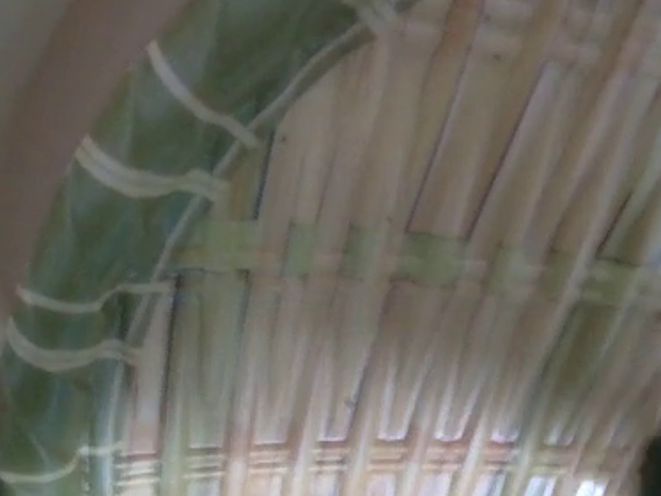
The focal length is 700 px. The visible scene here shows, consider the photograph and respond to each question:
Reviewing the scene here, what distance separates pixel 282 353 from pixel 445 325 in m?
0.021

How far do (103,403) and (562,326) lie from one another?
0.058 m

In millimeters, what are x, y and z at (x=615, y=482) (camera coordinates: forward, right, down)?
(87, 36, 30)

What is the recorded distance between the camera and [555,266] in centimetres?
8.6

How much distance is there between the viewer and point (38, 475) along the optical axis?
3.18 inches

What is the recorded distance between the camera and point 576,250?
0.085 m

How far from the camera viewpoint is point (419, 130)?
78 millimetres

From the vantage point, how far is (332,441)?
0.304 feet

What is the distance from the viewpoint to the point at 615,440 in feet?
0.312

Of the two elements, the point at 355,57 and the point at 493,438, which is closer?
the point at 355,57

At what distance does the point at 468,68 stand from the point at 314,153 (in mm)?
19

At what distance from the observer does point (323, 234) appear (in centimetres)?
8.2

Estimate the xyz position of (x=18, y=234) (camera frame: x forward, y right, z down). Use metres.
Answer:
(0.090, -0.040, -0.002)

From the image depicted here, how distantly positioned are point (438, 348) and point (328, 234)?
2.1 centimetres

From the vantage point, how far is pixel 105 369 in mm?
81

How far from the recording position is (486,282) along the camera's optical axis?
0.283ft

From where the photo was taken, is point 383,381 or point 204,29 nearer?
point 204,29

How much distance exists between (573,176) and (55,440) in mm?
67

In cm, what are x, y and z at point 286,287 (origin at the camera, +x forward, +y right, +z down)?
(8.4, -0.5, 0.5)
